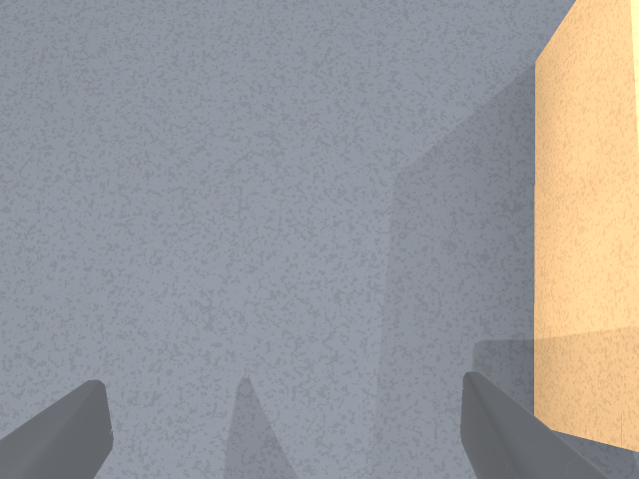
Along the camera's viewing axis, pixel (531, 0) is 21 cm out.
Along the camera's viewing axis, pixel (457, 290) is 18 cm out.
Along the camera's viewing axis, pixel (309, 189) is 19 cm out.
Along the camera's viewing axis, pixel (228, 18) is 21 cm out.
